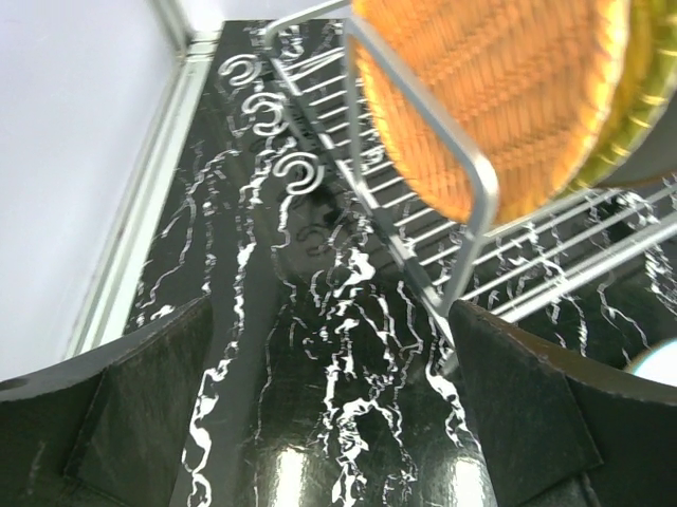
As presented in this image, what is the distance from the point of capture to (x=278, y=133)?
20.49 inches

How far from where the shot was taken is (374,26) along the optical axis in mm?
239

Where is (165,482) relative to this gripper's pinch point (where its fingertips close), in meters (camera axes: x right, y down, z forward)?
(-0.043, 0.038, -0.045)

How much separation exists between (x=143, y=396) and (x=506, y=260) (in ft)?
1.29

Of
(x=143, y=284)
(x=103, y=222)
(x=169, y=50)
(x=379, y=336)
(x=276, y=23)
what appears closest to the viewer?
(x=379, y=336)

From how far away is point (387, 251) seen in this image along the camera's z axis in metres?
0.43

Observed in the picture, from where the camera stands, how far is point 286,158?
500 mm

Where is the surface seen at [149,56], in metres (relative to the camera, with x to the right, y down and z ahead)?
(-0.275, -0.291, 0.590)

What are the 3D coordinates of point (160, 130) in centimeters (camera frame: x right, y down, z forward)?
(-25.0, -17.7, 57.0)

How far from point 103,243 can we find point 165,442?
47.6 cm

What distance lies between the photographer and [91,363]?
0.280 feet

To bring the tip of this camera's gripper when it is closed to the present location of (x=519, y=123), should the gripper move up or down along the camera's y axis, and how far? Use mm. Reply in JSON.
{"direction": "up", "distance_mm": 73}

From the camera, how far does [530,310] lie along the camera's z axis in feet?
1.28

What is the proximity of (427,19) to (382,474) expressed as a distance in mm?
331

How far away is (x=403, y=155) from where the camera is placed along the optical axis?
0.26m

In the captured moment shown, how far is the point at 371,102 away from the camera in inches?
10.78

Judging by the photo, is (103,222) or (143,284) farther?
(103,222)

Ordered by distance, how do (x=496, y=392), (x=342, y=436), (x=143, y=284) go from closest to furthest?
(x=496, y=392) < (x=342, y=436) < (x=143, y=284)

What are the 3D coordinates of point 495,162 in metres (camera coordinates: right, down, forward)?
(0.071, -0.043, 0.186)

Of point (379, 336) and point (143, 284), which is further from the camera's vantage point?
point (143, 284)

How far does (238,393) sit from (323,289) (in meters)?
0.13

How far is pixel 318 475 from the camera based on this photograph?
1.136ft

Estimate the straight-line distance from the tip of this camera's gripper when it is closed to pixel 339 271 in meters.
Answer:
0.28

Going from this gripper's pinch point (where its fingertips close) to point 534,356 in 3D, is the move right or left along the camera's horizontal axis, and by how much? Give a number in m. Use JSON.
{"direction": "right", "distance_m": 0.044}

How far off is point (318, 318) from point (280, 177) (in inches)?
7.13

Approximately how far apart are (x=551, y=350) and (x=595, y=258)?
1.246 feet
